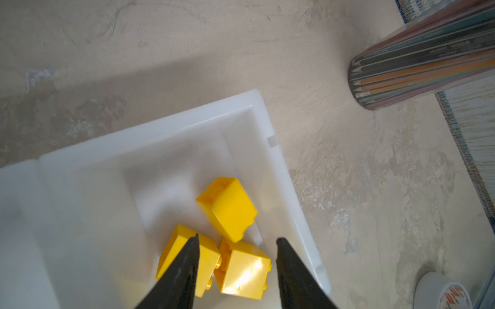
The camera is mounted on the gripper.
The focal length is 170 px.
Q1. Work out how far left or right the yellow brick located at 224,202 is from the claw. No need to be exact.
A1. Left 0.01 m.

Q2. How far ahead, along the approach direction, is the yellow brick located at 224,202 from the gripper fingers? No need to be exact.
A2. Approx. 0.04 m.

